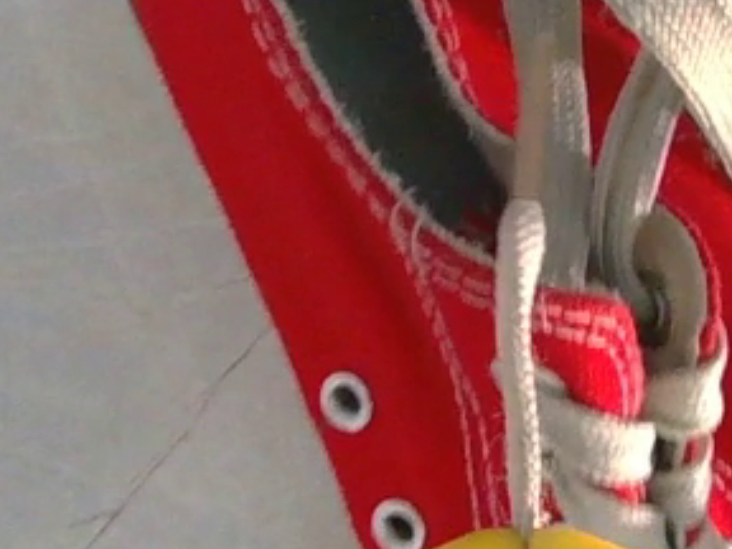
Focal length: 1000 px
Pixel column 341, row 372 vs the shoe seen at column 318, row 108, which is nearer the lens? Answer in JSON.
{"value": "shoe seen at column 318, row 108"}
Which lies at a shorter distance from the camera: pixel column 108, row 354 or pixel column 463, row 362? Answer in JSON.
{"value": "pixel column 463, row 362"}
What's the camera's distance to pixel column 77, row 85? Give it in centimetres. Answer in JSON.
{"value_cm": 18.0}
